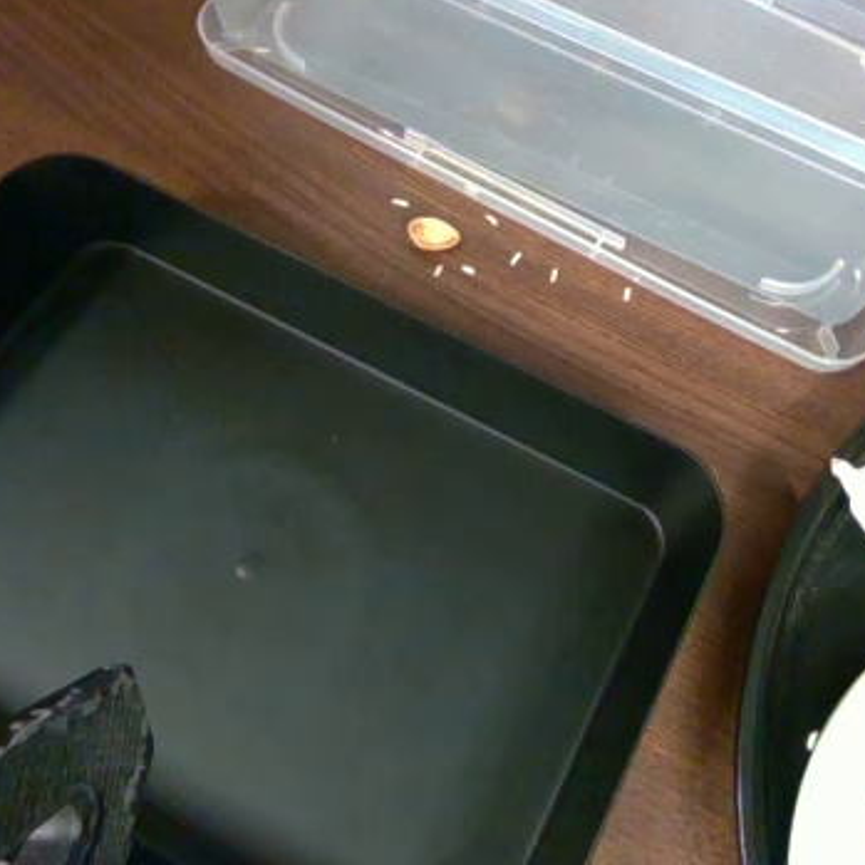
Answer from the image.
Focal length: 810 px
How far is it, along the gripper's heading, from the fingertips to the small black tray @ (848, 601)? Tell me briefly. Answer: 15.5 cm in the pointing direction.
Tell me how far the end effector's fingertips are from the black rectangular tray @ (137, 457). Answer in a sentence. Answer: The fingertips are 23.5 cm from the black rectangular tray @ (137, 457).
Align with the small black tray @ (848, 601): left or right? Tell me briefly. Answer: Confirmed: right.
